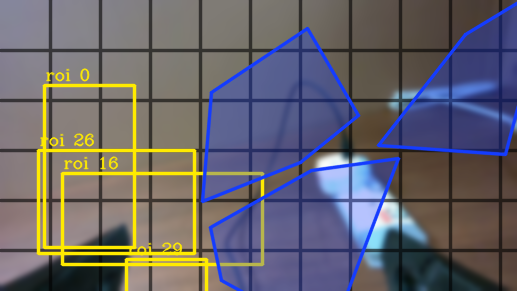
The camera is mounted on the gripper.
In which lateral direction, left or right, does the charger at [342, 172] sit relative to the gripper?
To line up with the charger at [342, 172], the gripper must shift right.
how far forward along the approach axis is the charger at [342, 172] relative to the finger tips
Only counting the approach direction, the charger at [342, 172] is forward of the fingertip plane by 22.6 cm.
